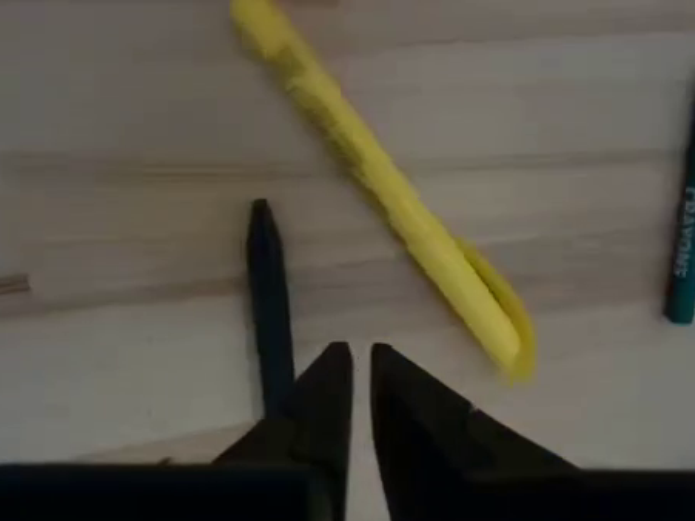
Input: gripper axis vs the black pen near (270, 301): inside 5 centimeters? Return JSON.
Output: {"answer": true}
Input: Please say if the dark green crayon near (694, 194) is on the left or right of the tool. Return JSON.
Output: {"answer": "right"}
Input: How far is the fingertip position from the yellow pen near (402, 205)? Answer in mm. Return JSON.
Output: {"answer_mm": 48}
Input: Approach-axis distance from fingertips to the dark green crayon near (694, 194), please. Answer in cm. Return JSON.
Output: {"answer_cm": 7.0}
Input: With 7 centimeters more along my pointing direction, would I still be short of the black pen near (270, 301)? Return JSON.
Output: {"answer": false}
